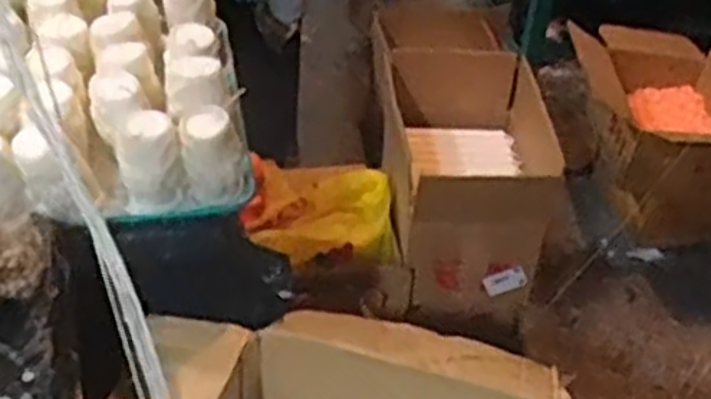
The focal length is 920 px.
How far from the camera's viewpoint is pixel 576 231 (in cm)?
197.5

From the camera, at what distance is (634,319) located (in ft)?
6.190

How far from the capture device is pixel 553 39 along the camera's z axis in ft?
8.350

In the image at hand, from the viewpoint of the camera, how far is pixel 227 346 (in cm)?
106.9

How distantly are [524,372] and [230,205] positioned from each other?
403 mm

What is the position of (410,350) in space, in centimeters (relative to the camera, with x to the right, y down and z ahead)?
(6.7, 18.3, 110.1)

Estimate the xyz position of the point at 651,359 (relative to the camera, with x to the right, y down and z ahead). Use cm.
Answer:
(62.3, 33.6, 187.6)

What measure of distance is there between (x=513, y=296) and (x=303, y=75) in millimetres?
772

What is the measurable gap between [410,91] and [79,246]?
835 mm

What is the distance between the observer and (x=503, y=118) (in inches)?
68.25

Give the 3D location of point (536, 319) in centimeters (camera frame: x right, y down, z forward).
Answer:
(37.6, 24.9, 187.4)

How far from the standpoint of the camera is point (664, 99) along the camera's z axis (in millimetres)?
1968

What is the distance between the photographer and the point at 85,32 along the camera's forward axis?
118.0 cm

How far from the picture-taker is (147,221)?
41.25 inches

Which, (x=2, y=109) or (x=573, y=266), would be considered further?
(x=573, y=266)

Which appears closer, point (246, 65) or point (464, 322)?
point (464, 322)

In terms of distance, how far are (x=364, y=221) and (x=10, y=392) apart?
0.822 meters

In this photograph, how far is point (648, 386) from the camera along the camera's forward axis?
5.754 ft

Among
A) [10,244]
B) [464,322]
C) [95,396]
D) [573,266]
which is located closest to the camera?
[10,244]

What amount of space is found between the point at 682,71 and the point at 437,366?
1.375 meters

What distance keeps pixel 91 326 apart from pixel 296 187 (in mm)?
607

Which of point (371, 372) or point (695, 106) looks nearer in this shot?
point (371, 372)

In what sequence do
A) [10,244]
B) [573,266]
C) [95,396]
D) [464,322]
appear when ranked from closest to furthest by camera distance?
1. [10,244]
2. [95,396]
3. [464,322]
4. [573,266]
